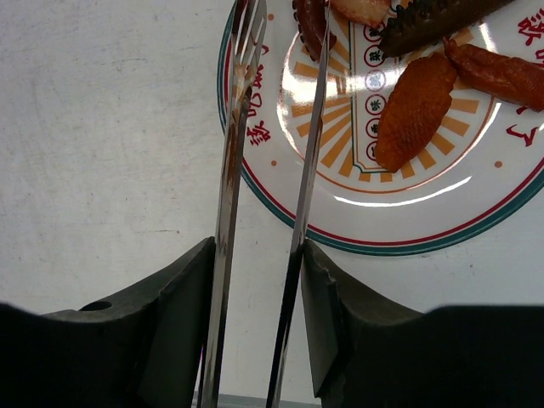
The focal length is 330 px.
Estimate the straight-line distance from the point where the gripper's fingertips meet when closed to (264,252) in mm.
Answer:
107

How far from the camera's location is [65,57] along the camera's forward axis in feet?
0.852

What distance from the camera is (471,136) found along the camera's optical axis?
194 millimetres

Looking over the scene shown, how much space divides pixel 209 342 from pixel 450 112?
0.181m

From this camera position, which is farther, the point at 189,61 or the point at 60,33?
the point at 60,33

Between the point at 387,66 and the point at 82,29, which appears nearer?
the point at 387,66

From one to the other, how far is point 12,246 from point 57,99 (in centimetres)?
16.1

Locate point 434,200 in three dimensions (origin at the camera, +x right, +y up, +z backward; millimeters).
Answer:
(99, 5, -203)

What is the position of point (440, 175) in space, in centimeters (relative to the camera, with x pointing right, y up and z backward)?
(10.3, 2.0, -20.2)

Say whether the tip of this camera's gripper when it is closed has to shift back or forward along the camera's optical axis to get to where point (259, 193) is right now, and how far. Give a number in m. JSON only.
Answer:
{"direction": "forward", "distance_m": 0.070}

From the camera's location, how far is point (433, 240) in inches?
7.84

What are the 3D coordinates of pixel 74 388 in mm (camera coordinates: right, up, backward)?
(-29, -26, -48)

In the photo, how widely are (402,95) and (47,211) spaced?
31.2 cm

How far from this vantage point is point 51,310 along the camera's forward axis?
1.097ft

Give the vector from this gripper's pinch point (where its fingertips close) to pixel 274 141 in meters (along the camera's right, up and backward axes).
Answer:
(0.008, 0.061, -0.073)

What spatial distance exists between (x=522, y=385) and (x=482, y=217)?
0.619 ft

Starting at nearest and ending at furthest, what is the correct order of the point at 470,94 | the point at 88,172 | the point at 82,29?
1. the point at 470,94
2. the point at 82,29
3. the point at 88,172

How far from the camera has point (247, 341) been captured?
0.279m

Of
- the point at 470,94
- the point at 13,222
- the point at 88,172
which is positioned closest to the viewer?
the point at 470,94

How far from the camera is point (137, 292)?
85mm

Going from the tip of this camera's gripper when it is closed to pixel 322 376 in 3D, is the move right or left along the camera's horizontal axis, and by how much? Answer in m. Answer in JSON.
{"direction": "right", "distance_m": 0.019}

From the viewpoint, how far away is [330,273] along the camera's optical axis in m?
0.101

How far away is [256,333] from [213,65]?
0.210 metres

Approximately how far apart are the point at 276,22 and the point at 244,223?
13.7cm

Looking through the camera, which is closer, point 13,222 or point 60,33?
point 60,33

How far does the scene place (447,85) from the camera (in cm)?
17.9

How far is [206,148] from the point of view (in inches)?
9.73
